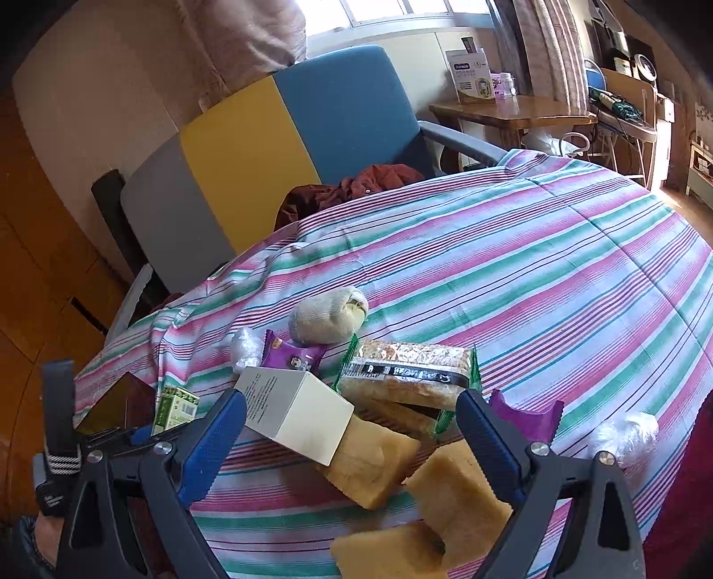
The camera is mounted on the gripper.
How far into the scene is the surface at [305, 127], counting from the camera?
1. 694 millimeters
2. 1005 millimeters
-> 1. 694 millimeters
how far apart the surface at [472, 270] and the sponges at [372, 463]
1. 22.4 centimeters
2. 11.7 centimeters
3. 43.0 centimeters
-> 1. 22.4 centimeters
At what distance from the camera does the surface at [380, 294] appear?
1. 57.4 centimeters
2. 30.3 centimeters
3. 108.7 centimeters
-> 2. 30.3 centimeters
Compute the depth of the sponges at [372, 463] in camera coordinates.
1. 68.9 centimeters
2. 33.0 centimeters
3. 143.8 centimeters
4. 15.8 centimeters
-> 4. 15.8 centimeters
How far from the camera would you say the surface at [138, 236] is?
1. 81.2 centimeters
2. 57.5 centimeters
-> 1. 81.2 centimeters
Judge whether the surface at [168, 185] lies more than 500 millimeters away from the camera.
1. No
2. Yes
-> 2. Yes
